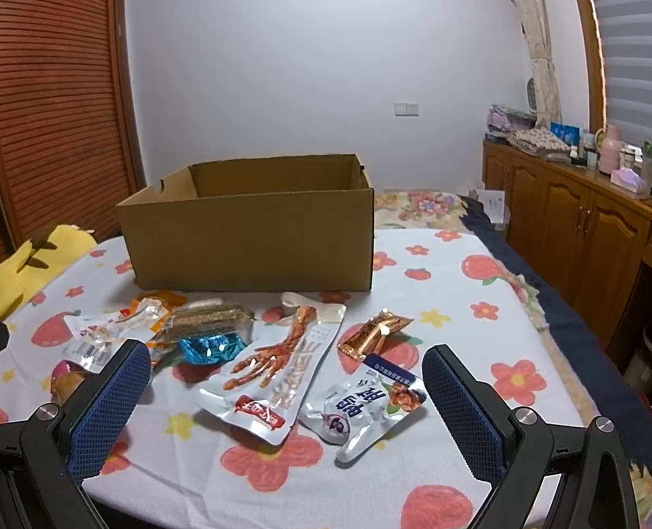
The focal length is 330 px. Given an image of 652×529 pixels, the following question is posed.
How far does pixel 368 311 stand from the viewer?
13.78 inches

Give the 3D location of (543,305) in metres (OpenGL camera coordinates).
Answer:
(0.595, -0.116, -0.746)

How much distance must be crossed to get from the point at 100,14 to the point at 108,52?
0.193m

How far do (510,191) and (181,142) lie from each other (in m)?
2.279

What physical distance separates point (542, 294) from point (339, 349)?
78.0 cm

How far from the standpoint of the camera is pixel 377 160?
219.1cm

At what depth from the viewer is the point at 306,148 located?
7.048 ft

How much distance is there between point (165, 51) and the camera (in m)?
1.763

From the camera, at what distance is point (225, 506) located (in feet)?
0.523

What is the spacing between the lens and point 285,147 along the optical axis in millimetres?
2142

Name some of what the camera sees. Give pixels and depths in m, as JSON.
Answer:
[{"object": "blue foil packet", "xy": [210, 346], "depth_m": 0.275}, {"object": "chicken-feet pouch", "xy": [279, 375], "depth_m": 0.248}, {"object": "gold packet", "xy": [373, 330], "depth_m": 0.297}, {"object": "blue-and-white pouch", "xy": [364, 407], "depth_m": 0.218}]

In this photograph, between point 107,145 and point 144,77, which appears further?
point 144,77

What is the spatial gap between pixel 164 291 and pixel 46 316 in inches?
7.38

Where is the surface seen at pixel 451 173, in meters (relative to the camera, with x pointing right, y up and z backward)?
(0.930, 0.653, -2.217)

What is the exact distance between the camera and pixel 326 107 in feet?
6.601

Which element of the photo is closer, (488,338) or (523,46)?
(488,338)

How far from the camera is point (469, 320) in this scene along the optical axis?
32.5cm

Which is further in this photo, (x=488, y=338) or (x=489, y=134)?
(x=489, y=134)
